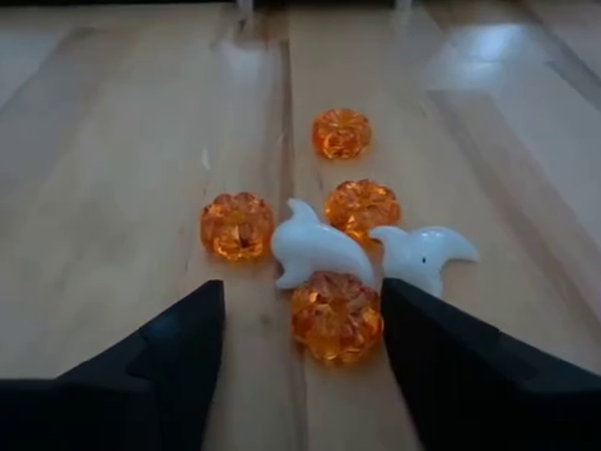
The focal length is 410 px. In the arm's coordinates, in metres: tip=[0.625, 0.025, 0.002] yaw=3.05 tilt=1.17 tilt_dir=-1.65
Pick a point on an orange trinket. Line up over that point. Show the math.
Orange trinket: pixel (334, 315)
Where the gripper would land: (302, 297)
Error right in the image: about 0.007 m
Error up in the image: about -0.008 m
Image right, in the arm's axes = (cos(yaw), sin(yaw)) = (cos(3.05), sin(3.05)) = (-0.996, 0.091)
Image up, in the arm's axes = (-sin(yaw), cos(yaw)) = (-0.091, -0.996)
Move = error right * image right + error up * image up = 0.007 * (-0.996, 0.091) + (-0.008) * (-0.091, -0.996) = (-0.006, 0.009) m
Goal = tip + move = (0.625, 0.025) + (-0.006, 0.009) = (0.619, 0.034) m
Distance to move = sqrt((-0.006)^2 + 0.009^2) = 0.011 m
Already lined up (within 0.02 m)? 0.011 < 0.02, so yes
